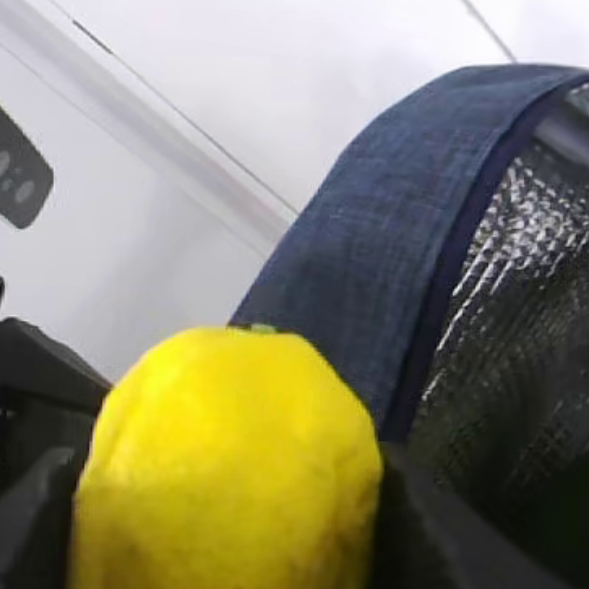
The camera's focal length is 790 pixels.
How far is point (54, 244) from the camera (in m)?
0.86
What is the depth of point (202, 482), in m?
0.10
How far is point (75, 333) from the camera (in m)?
0.89
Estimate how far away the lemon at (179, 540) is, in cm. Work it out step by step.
True span ~ 3.9 cm
Edge pixels: (72, 534), (369, 553)
Span in pixels = sqrt((369 - 72)**2 + (553 - 534)**2) = 298 px
Depth = focal length * true span / span in pixels = 790 * 3.9 / 298 = 10.3 cm
